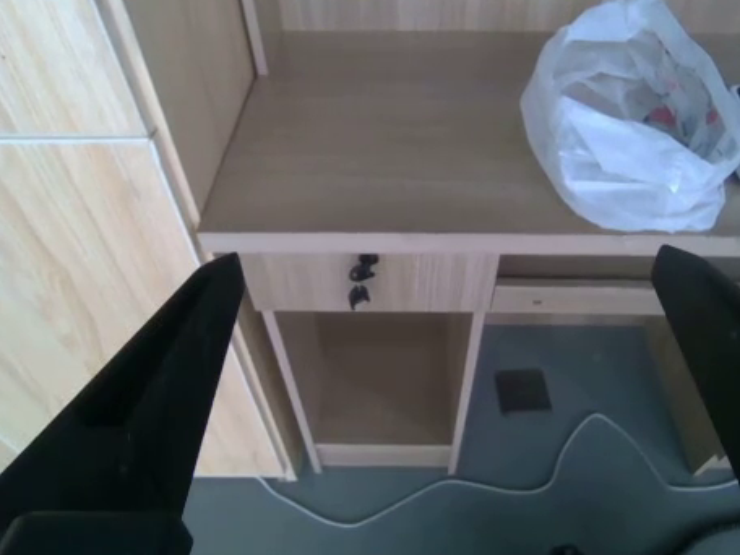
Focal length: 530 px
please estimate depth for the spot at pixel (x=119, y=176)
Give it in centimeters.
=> 49.1cm
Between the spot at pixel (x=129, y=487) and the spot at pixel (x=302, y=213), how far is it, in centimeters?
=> 48.5cm
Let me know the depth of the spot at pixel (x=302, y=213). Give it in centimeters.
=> 55.5cm
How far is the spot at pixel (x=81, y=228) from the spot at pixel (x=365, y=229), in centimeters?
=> 28.0cm
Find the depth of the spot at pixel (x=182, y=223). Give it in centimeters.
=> 53.1cm
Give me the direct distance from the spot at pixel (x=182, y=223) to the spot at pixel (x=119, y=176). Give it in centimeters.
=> 7.0cm
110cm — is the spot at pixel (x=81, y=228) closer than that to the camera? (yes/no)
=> yes
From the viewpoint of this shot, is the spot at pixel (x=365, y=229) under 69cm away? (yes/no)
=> yes
